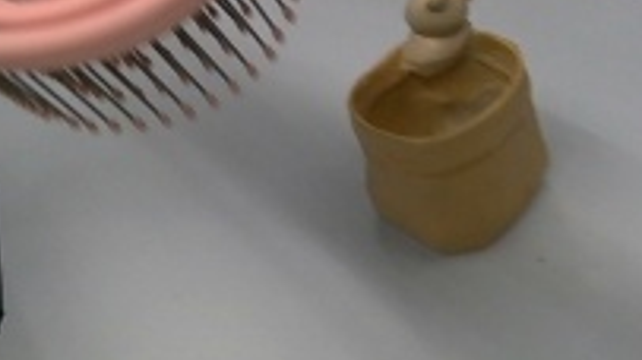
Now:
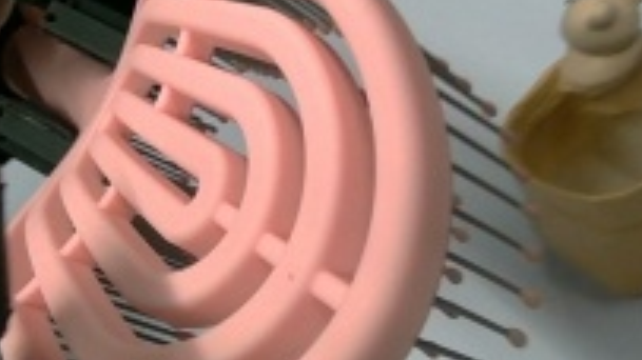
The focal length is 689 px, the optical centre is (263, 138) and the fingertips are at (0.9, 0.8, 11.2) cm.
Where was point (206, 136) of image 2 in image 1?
out of view
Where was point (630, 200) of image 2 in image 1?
[448, 145]
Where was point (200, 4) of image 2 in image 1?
out of view
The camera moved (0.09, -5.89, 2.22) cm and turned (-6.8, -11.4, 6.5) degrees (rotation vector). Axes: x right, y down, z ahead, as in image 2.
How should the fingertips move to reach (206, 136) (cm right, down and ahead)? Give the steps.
In image 1: out of view, so can't triangulate
Depth by eye ≈ 10.4 cm
Right of the camera = (x - centre x) × depth / focal length = (206 - 263) × 10.4 / 689 = -0.9 cm
Down from the camera = (y - centre y) × depth / focal length = (136 - 138) × 10.4 / 689 = 0.0 cm
Offset = (right, down, depth) - fingertips = (-0.9, 0.0, 10.4) - (0.9, 0.8, 11.2) = (-1.8, -0.8, -0.8) cm
Between the fingers? maybe
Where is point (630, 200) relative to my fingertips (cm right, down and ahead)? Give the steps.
In image 1: (448, 145)
Lens distortion: small
With the camera's turn undone = (448, 145) rotated by (6.8, 11.4, -6.5) degrees = (602, 29)
Disparity in y = 29 - 200 = -171 px
Pixels from centre = 29 - 138 = -109 px
Depth = (focal length × move down - pixels from centre × move ahead) / disparity = (689 × (-5.89) - (-109) × 2.22) / (-171) = (-4058.21 - (-241.98)) / (-171) = -3816.23 / (-171) = 22.3 cm
Right of the camera = (x - centre x) × depth / focal length = (630 - 263) × 22.3 / 689 = 11.9 cm
Down from the camera = (y - centre y) × depth / focal length = (200 - 138) × 22.3 / 689 = 2.0 cm
Offset = (right, down, depth) - fingertips = (11.9, 2.0, 22.3) - (0.9, 0.8, 11.2) = (11.0, 1.2, 11.1) cm
Between the fingers? no
